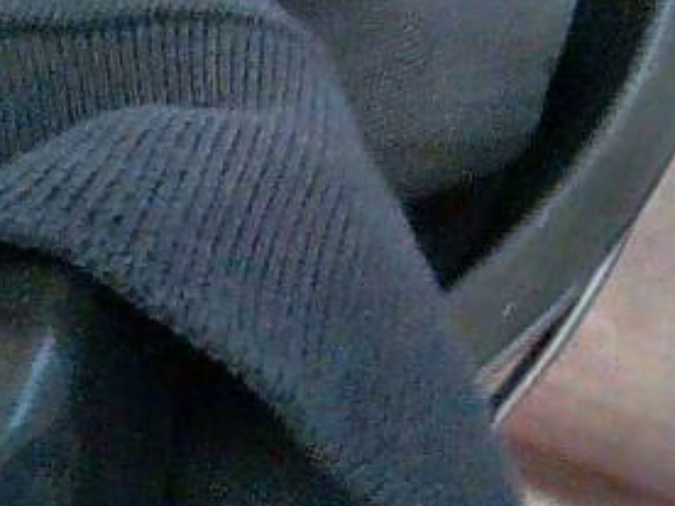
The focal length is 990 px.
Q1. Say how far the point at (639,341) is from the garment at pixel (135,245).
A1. 48.6 cm.

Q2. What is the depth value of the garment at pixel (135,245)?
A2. 6.2 cm.

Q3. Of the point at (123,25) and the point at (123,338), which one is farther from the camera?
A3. The point at (123,25).

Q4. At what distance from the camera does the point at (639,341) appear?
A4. 51.6 cm.

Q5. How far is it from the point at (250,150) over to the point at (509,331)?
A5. 5.6 cm.

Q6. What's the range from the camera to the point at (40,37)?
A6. 9.3 cm.

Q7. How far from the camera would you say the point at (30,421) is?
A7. 5.6 cm.

